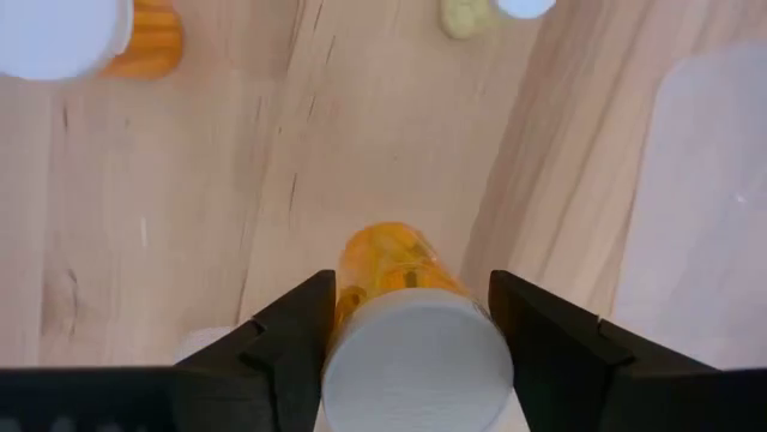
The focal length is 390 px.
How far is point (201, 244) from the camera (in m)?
0.190
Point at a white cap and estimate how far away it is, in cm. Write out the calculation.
Pixel: (420, 377)
Edge pixels: (330, 360), (511, 360)
Span in pixels = 511 - 330 = 181 px
True span ≈ 4.0 cm
Distance = focal length * true span / span in pixels = 390 * 4.0 / 181 = 8.6 cm
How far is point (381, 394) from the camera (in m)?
0.084
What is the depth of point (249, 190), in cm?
18.7
